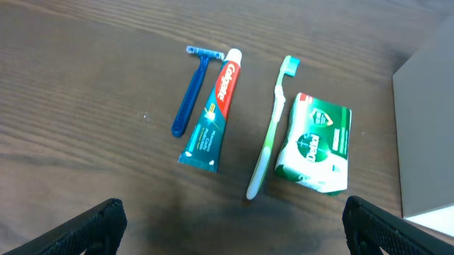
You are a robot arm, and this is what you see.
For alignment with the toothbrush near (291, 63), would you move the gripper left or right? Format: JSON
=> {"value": "right"}
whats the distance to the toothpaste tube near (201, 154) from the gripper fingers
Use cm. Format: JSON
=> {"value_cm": 11.1}
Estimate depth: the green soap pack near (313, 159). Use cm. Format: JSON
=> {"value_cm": 18.8}
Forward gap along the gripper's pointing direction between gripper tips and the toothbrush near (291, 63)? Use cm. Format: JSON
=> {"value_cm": 21.5}
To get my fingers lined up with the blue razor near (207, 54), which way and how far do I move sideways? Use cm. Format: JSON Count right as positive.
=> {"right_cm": -2.5}
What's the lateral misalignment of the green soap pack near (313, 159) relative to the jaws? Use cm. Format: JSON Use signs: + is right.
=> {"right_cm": 7.0}
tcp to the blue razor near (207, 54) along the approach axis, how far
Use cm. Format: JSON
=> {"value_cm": 21.2}
